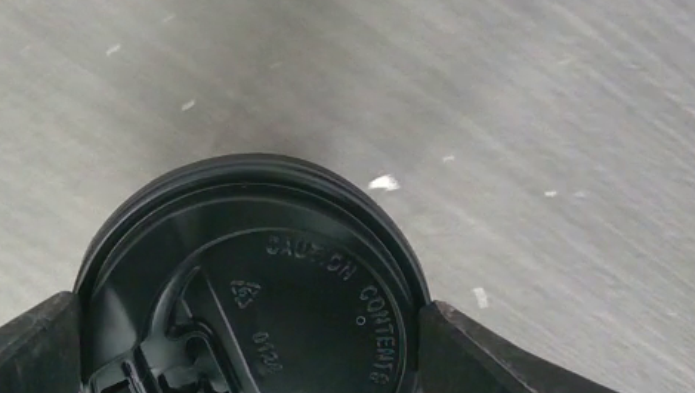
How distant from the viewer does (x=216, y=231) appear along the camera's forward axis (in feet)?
0.455

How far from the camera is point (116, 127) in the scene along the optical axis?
9.49 inches

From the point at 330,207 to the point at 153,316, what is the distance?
0.155ft

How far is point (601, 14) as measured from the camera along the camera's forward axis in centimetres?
25.9

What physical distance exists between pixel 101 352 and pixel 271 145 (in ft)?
0.415

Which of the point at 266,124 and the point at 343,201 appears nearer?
the point at 343,201

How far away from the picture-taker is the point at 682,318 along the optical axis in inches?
11.47

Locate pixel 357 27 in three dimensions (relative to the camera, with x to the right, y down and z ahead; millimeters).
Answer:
(3, -63, 247)

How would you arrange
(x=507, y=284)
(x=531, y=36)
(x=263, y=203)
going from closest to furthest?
1. (x=263, y=203)
2. (x=531, y=36)
3. (x=507, y=284)

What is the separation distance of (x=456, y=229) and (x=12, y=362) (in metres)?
0.198

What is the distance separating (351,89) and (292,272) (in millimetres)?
124

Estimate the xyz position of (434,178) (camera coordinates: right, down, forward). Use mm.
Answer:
(33, -7, 263)

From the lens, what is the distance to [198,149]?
24.8 centimetres

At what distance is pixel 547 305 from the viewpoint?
0.281m

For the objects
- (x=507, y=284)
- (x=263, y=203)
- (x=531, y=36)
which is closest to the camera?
(x=263, y=203)

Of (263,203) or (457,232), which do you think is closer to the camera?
(263,203)

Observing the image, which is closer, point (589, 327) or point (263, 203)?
point (263, 203)

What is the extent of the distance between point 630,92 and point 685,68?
22 millimetres

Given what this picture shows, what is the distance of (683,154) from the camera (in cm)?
27.5

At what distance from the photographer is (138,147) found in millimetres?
244

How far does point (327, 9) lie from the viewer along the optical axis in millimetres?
244

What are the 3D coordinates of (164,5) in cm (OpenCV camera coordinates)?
(-6.8, -7.1, 23.5)
